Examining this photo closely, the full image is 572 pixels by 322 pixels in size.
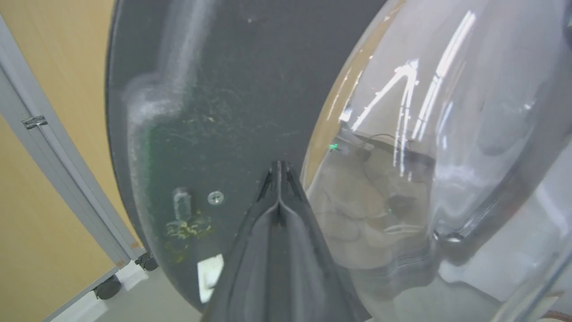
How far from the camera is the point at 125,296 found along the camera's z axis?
58.1 cm

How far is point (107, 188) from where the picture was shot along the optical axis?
0.40 metres

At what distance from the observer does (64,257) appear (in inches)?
17.43

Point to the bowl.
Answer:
(446, 134)

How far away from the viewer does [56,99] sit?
40.5 cm

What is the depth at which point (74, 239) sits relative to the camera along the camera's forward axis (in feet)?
1.40

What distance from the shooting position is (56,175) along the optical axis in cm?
36.9

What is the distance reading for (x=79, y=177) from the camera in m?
0.38
